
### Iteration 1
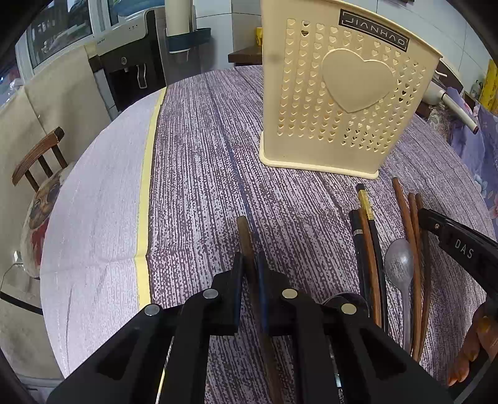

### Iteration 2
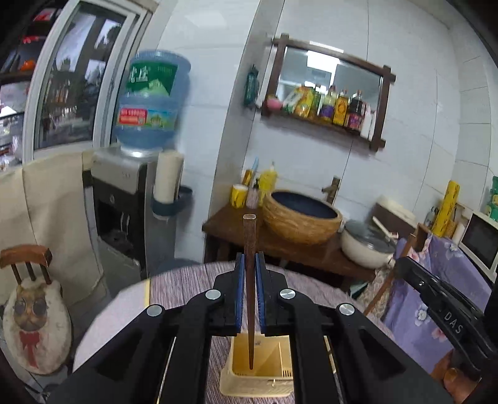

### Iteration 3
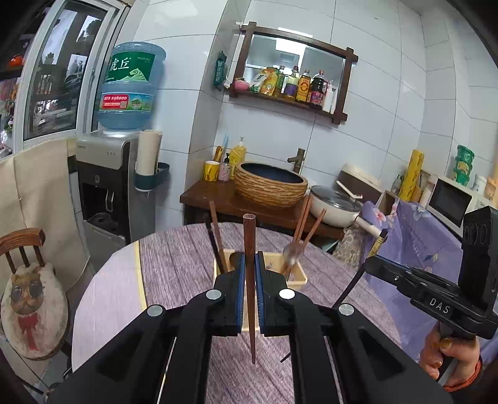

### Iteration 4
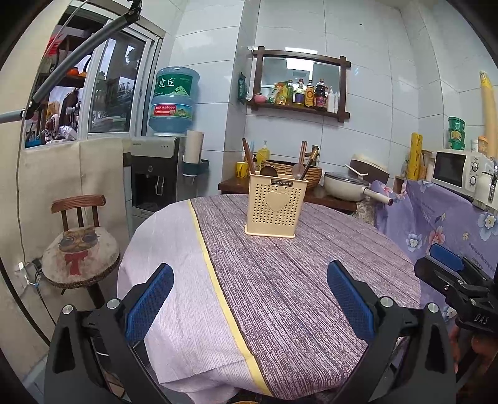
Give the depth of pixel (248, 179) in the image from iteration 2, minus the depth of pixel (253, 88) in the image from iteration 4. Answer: -18.0 cm
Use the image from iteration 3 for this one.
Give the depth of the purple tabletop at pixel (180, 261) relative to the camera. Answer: 45.6 cm
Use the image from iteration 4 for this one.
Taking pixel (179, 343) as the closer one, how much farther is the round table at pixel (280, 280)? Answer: 14.6 cm
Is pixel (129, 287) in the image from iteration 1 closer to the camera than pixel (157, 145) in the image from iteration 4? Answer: yes
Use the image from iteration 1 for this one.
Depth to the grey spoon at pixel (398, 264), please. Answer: 11.4 cm
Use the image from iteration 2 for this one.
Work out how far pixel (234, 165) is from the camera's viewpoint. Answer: 98.2 cm
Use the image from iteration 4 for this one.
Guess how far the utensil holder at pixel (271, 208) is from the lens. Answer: 46.0 cm
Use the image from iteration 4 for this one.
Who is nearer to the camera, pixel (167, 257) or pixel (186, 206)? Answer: pixel (167, 257)
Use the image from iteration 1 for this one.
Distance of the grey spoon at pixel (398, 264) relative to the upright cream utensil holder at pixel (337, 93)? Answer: 13.9 cm
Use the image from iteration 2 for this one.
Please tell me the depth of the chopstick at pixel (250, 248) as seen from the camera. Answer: 12.0 cm
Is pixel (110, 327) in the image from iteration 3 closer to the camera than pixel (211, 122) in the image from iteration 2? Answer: yes
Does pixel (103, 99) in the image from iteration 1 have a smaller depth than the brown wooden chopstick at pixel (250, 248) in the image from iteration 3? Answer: no
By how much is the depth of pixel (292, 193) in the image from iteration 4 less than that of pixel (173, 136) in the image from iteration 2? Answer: 26.5 cm
